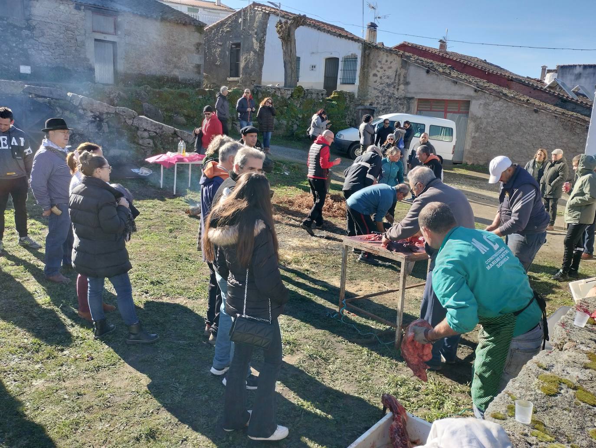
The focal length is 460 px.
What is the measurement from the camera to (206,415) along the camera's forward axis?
3506mm

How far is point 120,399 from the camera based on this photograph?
3.62 metres

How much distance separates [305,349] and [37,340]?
101 inches

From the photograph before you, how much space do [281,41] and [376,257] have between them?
715 inches

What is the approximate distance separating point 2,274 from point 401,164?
7.39m

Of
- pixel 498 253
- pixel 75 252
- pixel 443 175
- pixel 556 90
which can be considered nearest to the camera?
pixel 498 253

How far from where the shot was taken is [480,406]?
3.00m

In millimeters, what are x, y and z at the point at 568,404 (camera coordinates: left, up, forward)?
(-1264, -844, 2137)

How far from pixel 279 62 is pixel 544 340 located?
25619 mm

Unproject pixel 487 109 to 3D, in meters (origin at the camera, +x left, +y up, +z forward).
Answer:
(-8.36, 5.03, 20.14)

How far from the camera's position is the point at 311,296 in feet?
19.3

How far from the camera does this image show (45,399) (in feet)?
11.7

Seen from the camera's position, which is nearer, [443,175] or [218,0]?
[443,175]

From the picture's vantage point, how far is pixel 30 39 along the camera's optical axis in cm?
1795

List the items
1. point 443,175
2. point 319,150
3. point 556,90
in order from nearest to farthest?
point 319,150
point 443,175
point 556,90

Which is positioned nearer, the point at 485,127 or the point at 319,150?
the point at 319,150

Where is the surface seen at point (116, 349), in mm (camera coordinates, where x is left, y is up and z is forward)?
(1719, -1184, 4316)

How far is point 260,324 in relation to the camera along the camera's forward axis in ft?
9.92

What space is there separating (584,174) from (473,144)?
14.0 metres

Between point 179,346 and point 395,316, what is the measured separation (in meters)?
2.54

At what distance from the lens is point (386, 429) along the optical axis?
9.60 feet

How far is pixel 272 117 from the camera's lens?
1489cm

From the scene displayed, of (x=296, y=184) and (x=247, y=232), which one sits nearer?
(x=247, y=232)
